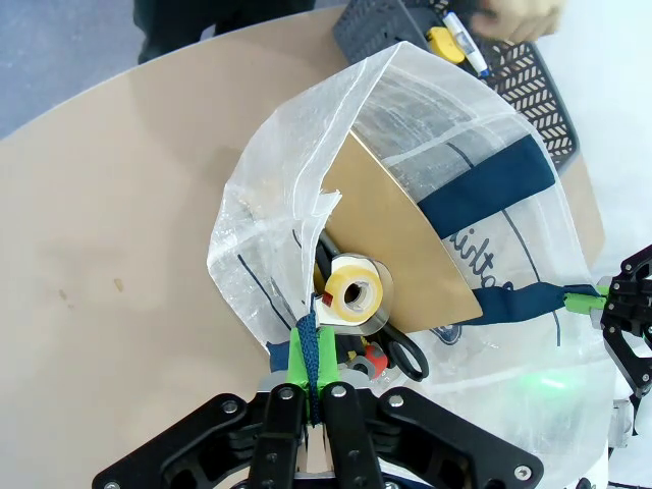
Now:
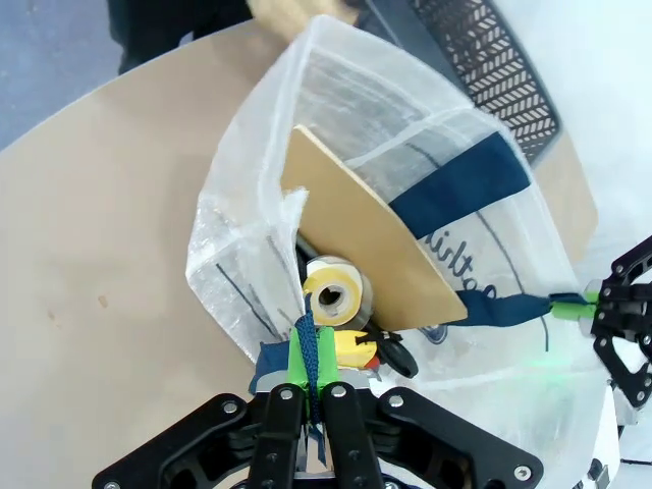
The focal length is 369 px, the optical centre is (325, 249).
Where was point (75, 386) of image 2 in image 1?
[81, 369]
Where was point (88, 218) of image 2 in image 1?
[106, 200]
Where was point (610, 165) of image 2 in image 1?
[619, 186]
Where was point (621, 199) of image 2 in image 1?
[628, 220]
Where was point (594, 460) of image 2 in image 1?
[584, 478]
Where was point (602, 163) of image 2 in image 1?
[611, 184]
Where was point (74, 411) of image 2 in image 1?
[77, 394]
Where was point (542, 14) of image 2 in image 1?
[562, 32]
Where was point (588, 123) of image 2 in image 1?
[600, 143]
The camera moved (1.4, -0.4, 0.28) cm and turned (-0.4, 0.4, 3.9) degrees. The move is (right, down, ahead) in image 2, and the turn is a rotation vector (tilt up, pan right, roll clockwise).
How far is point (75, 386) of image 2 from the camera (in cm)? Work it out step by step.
Same point in image 1: (81, 369)
Lens distortion: too large to triangulate
Depth: about 27.8 cm
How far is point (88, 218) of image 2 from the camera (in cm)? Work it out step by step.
Same point in image 1: (106, 200)
Lens distortion: too large to triangulate
Depth: about 29.7 cm
